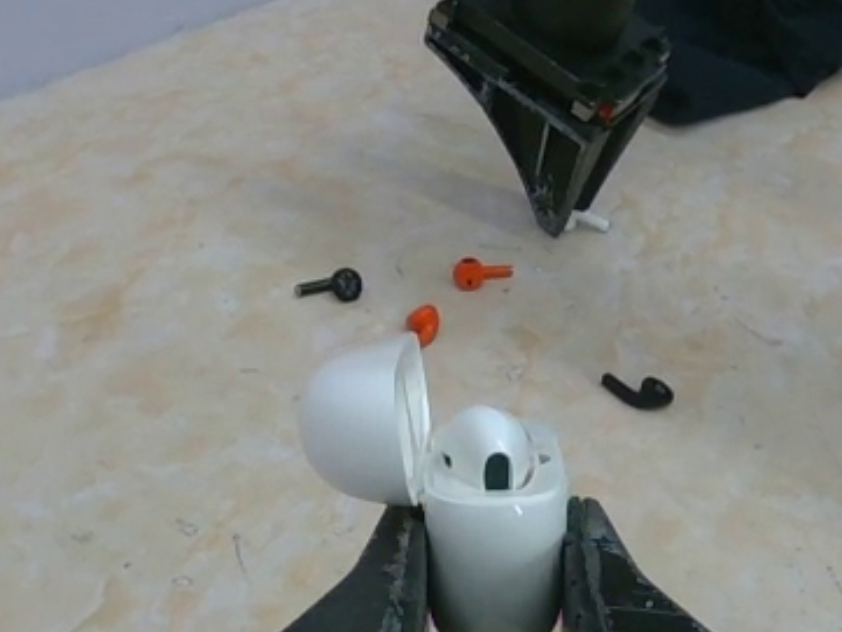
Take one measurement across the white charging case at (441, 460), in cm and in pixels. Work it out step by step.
Physical span ≈ 4.6 cm
Endpoints: (357, 351), (557, 609)
Span in the image = √((557 - 357)² + (609 - 351)²) = 326 px
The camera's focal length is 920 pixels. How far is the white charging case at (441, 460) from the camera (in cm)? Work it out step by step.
Depth = focal length · physical span / span in the image = 920 · 4.6 / 326 = 13.0 cm
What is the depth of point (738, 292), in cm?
46.2
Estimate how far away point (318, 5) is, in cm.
74.7
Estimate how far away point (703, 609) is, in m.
0.322
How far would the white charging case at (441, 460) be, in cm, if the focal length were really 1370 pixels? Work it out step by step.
Depth = focal length · physical span / span in the image = 1370 · 4.6 / 326 = 19.3 cm
